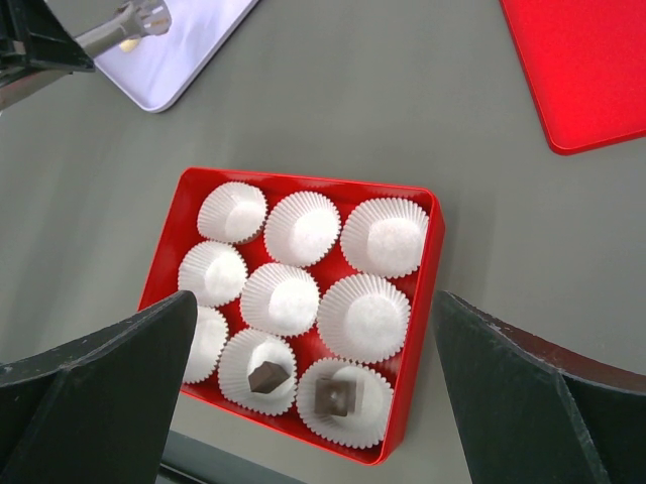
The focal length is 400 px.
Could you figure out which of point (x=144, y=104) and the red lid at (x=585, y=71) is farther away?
Point (x=144, y=104)
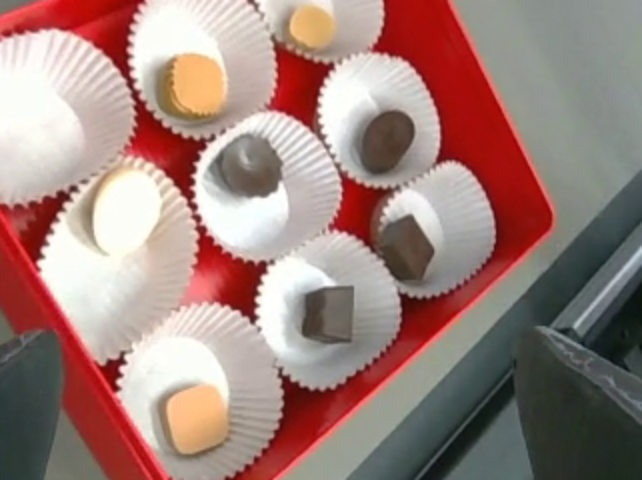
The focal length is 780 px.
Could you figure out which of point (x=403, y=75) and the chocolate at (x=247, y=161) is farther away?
Point (x=403, y=75)
